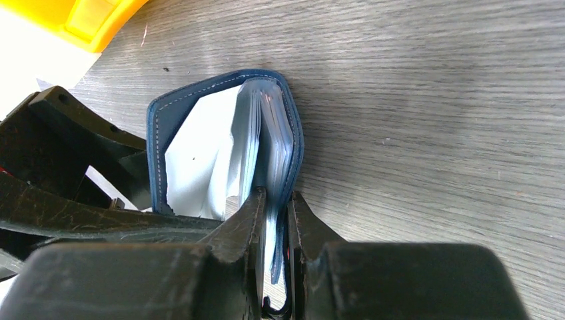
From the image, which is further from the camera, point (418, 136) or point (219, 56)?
point (219, 56)

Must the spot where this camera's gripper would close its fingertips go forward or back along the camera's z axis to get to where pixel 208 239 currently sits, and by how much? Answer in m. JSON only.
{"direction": "back", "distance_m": 0.069}

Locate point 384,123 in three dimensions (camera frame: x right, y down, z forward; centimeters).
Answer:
(4.8, -1.8, 13.8)

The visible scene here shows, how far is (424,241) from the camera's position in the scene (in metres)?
0.146

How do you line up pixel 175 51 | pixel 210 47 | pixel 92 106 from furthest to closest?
pixel 92 106 > pixel 175 51 > pixel 210 47

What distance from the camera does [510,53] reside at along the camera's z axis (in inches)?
3.91

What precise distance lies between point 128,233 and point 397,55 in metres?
0.149

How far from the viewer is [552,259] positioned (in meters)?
0.114

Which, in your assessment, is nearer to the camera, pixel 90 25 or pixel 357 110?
pixel 357 110

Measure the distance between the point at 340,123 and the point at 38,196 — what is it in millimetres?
144

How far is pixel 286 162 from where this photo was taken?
0.120m

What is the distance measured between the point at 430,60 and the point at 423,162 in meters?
0.045

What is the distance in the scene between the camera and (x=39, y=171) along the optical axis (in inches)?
6.15

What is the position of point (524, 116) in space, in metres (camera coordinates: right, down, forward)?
(0.087, -0.016, 0.103)

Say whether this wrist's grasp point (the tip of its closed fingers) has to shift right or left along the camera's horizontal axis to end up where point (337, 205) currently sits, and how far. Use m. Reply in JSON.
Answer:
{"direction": "right", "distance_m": 0.035}

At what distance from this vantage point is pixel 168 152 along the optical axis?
0.143 meters

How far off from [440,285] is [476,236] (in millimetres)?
122

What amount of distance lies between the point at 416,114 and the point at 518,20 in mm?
45

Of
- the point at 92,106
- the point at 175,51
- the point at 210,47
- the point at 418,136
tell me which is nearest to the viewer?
the point at 418,136

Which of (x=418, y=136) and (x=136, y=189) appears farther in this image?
(x=136, y=189)

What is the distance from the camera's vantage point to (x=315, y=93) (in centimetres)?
15.5

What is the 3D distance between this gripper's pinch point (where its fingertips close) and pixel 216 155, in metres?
0.038

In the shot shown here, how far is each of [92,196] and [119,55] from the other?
159mm

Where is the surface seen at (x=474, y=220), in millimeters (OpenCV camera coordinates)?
(85, 26, 127)

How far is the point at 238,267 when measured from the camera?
0.150 ft

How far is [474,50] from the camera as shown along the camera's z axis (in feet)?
0.345

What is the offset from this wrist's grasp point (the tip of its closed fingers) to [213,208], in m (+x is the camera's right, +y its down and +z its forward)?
(-0.035, 0.008, 0.005)
